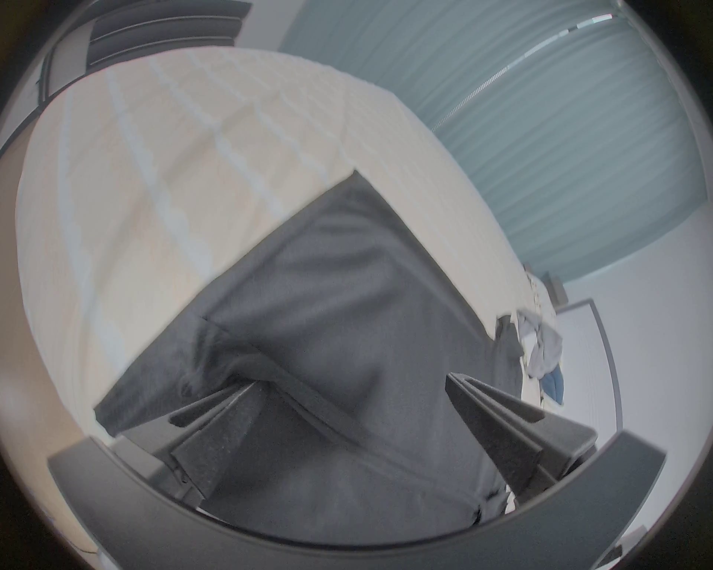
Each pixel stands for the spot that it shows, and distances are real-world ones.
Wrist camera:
Question: Based on this photo, what's the distance between point x=248, y=193 and point x=495, y=304? Roughly is fine.
Answer: 0.50 m

Question: What's nearer the camera in this picture, point x=226, y=236 or point x=487, y=212?
Answer: point x=226, y=236

Question: From where the camera sits, does point x=505, y=293 lie nearer than point x=195, y=316? True or false?
Answer: false

Question: Report the depth value at point x=462, y=164. Roughly is fine.
Answer: 1.12 m

Question: Quick one: depth of point x=248, y=193? Roughly is fine.
Answer: 0.14 m

Question: Depth reading at point x=495, y=304? Roughly is fine.
Answer: 0.39 m

